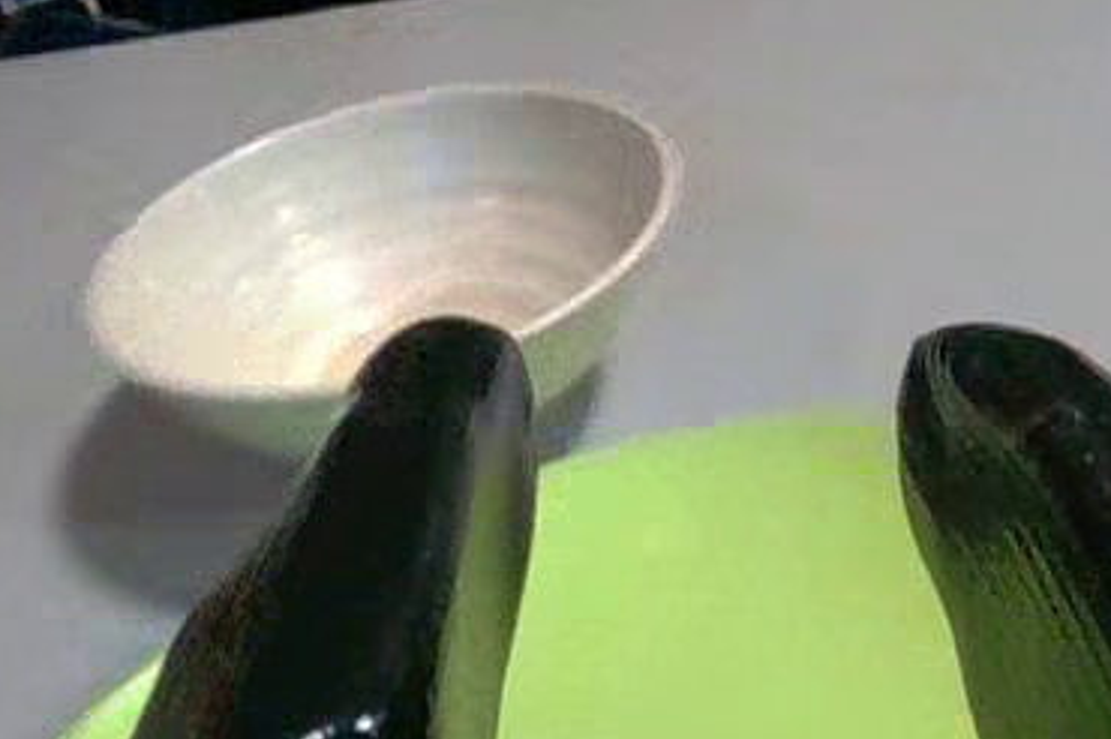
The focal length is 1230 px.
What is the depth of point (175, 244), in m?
0.349
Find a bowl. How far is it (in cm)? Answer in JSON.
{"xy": [382, 241], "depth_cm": 37.8}
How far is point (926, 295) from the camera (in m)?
0.348
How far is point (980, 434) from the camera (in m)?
0.084
